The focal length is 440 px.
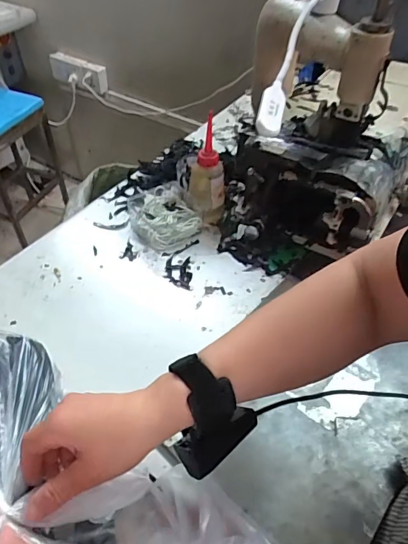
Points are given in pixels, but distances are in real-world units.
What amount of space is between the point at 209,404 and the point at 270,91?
353mm

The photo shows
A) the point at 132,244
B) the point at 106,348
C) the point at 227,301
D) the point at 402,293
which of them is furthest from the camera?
the point at 132,244

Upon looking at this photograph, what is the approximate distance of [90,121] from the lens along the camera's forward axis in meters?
1.750

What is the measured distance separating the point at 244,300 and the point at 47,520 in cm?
39.5

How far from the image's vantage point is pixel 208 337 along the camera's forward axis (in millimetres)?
596

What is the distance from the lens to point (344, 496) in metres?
0.457

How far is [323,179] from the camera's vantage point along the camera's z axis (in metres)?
0.648

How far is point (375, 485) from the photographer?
0.468m

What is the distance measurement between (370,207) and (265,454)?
0.365 metres

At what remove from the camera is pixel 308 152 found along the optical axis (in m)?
0.665

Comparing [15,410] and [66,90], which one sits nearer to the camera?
[15,410]

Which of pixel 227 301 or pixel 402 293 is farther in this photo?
pixel 227 301

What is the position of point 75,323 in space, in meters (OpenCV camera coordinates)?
(-0.178, 0.072, 0.596)

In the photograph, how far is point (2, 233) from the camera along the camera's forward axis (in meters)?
1.813

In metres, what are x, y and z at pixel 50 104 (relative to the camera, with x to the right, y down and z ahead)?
(-0.610, -0.665, 1.726)

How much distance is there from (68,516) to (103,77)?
4.906 ft

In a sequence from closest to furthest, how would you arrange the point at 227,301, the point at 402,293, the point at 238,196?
the point at 402,293 < the point at 227,301 < the point at 238,196

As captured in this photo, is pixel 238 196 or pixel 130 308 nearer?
pixel 130 308

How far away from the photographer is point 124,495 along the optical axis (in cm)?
36.0

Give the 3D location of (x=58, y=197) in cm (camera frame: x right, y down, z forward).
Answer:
(-63.2, -32.4, 188.0)

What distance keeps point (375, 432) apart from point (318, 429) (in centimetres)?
6.6

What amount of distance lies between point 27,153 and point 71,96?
417 millimetres

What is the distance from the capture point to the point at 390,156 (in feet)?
2.228
